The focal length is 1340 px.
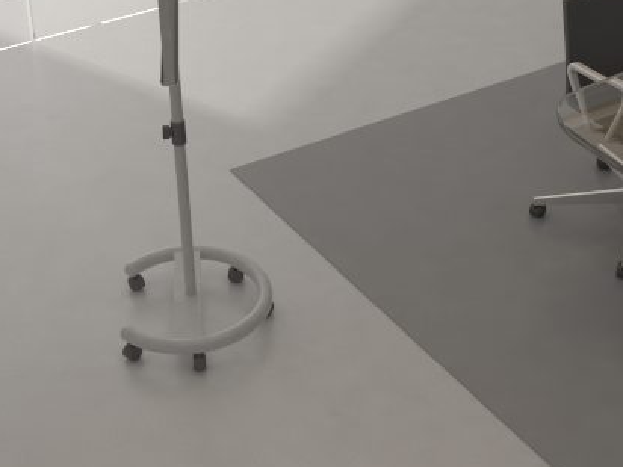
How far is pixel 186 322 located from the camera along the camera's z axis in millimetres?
4176

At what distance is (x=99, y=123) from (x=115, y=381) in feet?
5.37

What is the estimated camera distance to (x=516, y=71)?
5.75 metres

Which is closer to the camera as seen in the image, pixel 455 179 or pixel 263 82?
pixel 455 179

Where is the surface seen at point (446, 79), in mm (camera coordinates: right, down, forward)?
(572, -655, 5707)

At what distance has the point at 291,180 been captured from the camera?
16.6 feet

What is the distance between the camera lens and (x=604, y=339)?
425cm

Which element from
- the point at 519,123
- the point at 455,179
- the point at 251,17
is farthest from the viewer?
the point at 251,17

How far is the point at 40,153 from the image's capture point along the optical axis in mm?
5257

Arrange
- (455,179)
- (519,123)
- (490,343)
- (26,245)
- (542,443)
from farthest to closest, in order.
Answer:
(519,123)
(455,179)
(26,245)
(490,343)
(542,443)

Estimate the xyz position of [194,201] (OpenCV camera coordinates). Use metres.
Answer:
(-0.43, -0.12, 4.94)

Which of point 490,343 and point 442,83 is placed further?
point 442,83

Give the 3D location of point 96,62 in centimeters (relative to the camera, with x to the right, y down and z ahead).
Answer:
(-96, -76, 591)

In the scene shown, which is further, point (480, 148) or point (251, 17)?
point (251, 17)

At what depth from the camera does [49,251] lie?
4.69 m

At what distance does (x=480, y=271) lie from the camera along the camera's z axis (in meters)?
4.55

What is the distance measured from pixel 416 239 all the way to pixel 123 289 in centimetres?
103

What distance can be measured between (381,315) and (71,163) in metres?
1.51

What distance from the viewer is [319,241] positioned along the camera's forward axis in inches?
186

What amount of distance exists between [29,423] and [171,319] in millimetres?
621

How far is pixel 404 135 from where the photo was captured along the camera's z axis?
17.4ft

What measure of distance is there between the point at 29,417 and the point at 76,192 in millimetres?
1247

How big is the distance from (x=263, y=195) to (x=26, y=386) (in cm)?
127
